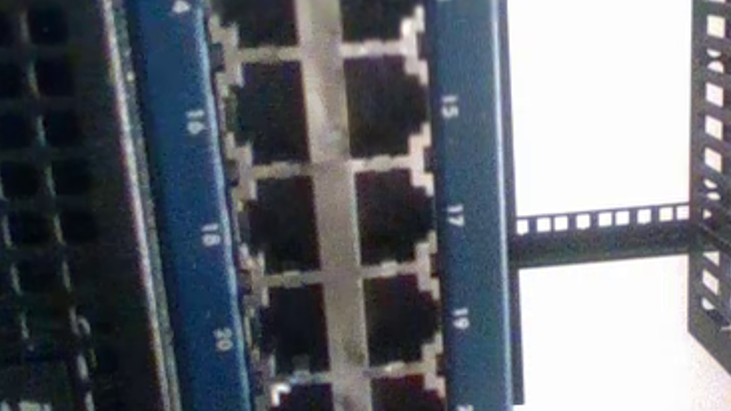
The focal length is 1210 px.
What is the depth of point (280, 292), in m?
0.162
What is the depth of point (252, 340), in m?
0.164
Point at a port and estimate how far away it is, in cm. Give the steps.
Pixel: (402, 322)
Edge pixels: (399, 276), (405, 359)
Size in the image = √((405 − 399)² + (359 − 276)²) = 83 px
True size ≈ 1.2 cm
Depth = focal length × true size ÷ size in the image = 1210 × 1.2 ÷ 83 = 17.5 cm
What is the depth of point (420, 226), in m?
0.162
